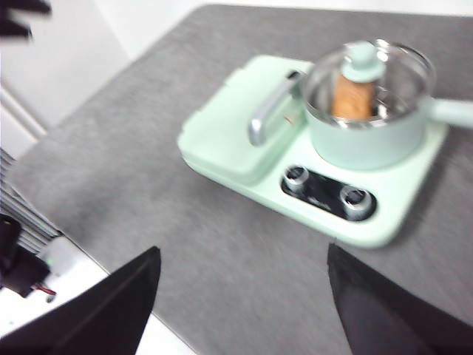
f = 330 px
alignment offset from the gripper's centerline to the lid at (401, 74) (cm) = 20.6 right and 3.8 up
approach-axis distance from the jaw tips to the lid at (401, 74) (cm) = 34.8
